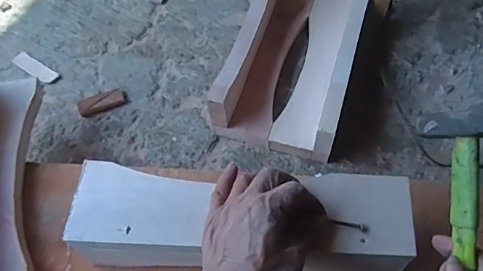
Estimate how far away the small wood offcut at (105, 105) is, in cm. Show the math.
Endpoints: (78, 110), (127, 94)
Actual size ≈ 7.6 cm
Size in pixels = sqrt((127 - 78)^2 + (110 - 94)^2) = 52 px
Focal length ≈ 450 px
Depth = focal length * actual size / size in pixels = 450 * 7.6 / 52 = 65.8 cm
